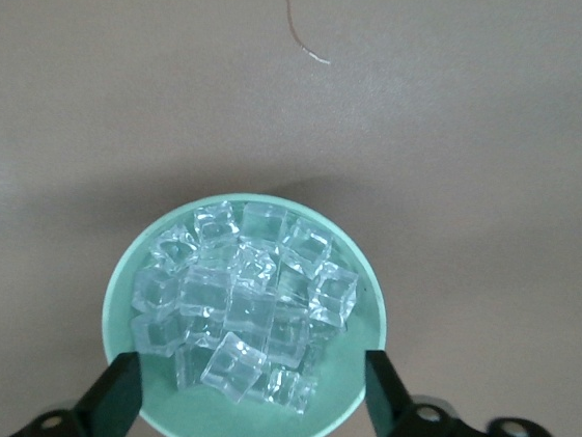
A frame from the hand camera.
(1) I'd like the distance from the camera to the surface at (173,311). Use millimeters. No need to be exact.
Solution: 207 millimeters
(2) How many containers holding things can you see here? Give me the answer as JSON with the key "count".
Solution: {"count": 1}
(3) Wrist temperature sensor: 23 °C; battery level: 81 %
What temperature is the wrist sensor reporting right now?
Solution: It reads 23 °C.
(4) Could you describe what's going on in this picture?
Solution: A round, pale green container full of clear, ice-like cubes sits on a plain greyish-beige surface. Two black gripper fingers reach in from the bottom edge, one on either side of the container. A thin, curved mark or strand shows on the surface near the top.
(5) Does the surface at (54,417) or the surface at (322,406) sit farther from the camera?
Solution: The surface at (322,406)
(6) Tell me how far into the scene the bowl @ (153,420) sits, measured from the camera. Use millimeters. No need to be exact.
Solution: 195 millimeters
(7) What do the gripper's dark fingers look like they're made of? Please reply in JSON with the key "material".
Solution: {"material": "plastic"}
